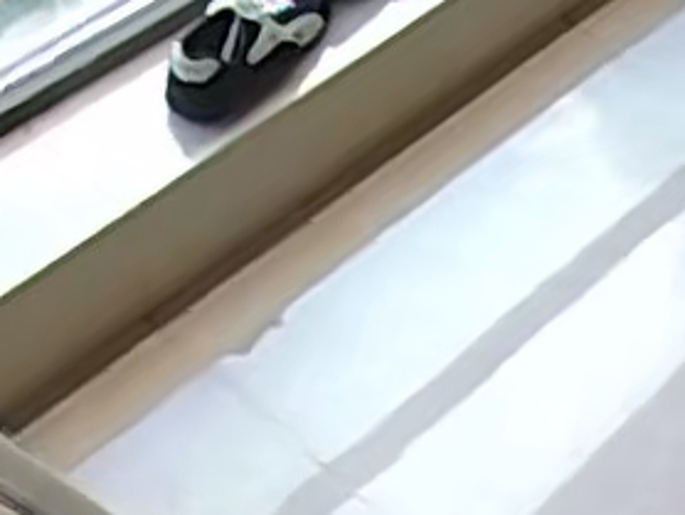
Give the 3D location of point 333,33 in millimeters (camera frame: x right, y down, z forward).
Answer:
(-10, -267, 1813)

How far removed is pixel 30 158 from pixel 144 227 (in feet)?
0.48

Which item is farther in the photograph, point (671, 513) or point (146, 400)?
point (146, 400)

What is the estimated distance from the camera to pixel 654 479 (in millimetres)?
1517

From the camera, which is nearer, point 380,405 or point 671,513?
point 671,513

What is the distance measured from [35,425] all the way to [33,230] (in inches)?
9.48

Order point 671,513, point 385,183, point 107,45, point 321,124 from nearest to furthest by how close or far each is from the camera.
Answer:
1. point 671,513
2. point 107,45
3. point 321,124
4. point 385,183

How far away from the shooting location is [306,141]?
1.85 metres

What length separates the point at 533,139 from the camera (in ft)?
7.31

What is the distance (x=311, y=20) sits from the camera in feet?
5.66

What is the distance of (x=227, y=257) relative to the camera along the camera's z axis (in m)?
1.88

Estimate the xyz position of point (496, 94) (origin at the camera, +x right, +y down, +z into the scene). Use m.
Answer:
(0.216, -0.229, 2.120)

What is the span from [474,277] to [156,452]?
547 millimetres

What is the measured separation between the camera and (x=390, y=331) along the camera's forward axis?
7.140 feet

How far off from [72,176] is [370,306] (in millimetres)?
553

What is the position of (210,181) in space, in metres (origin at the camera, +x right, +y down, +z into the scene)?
(-0.151, -0.088, 1.769)

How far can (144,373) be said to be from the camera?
6.164 feet

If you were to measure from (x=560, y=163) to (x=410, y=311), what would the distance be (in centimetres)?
35.2

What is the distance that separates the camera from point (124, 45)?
1.69 m

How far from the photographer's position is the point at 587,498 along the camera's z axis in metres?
1.50

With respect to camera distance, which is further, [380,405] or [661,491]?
[380,405]

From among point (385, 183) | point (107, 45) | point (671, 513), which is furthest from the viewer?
point (385, 183)

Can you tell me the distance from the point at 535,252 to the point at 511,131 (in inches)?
11.25
